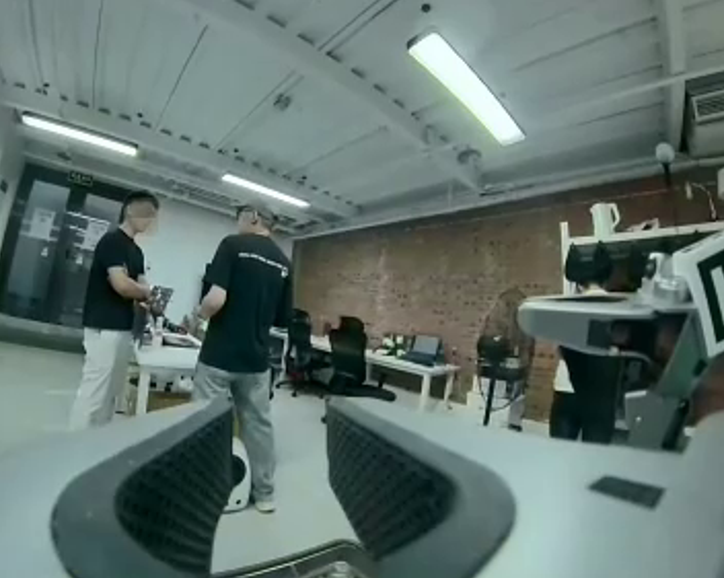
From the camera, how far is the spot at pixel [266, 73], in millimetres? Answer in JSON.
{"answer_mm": 2005}
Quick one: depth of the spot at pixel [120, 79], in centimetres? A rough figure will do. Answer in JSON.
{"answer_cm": 182}
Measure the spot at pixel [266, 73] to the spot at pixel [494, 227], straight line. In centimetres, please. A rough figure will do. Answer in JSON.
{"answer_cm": 286}
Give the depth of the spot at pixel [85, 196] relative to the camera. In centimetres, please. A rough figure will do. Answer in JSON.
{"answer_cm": 347}
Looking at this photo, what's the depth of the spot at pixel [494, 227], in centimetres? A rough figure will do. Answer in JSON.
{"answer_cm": 351}
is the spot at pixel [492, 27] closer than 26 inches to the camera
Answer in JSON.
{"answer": false}
